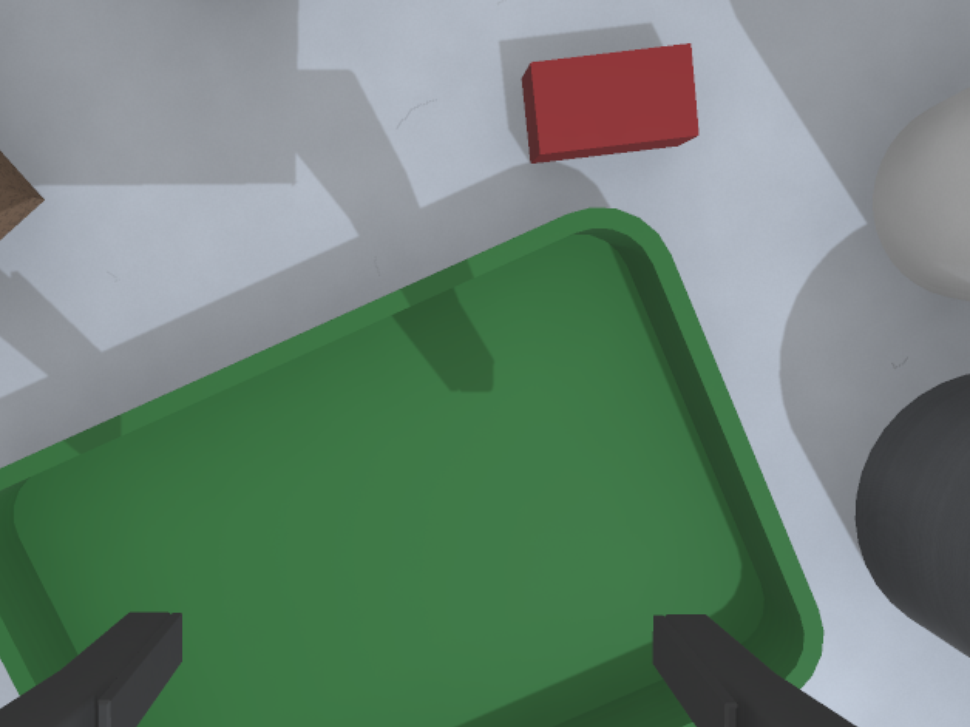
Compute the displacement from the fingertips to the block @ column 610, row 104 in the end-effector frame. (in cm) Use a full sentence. The fingertips need to go 5.6 centimeters to the right, 12.8 centimeters up and 6.0 centimeters forward.
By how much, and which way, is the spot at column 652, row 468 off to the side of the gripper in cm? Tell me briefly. 7.5 centimeters to the right, approximately.
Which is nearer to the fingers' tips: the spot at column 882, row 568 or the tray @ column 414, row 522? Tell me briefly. Nearer: the tray
